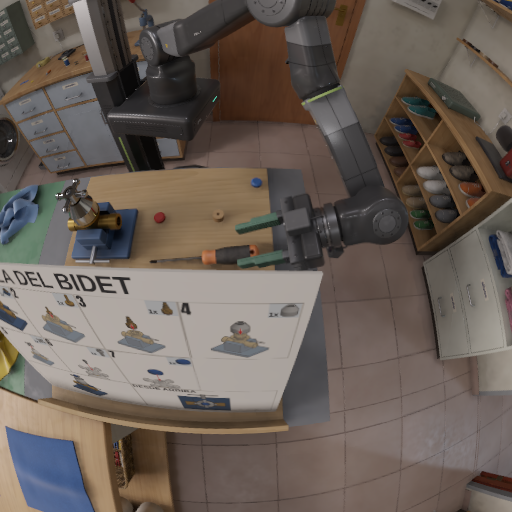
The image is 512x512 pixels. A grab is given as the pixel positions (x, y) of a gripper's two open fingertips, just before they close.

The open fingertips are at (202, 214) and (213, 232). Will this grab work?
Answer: No

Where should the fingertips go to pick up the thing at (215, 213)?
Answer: [[207, 218], [229, 216]]

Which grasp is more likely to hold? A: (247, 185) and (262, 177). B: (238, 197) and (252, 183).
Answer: A

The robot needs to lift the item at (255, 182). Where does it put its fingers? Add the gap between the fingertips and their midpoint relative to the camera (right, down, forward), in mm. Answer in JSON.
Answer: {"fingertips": [[255, 192], [257, 176]], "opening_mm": 47, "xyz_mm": [1, -155, 534]}

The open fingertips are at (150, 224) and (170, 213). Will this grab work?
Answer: Yes

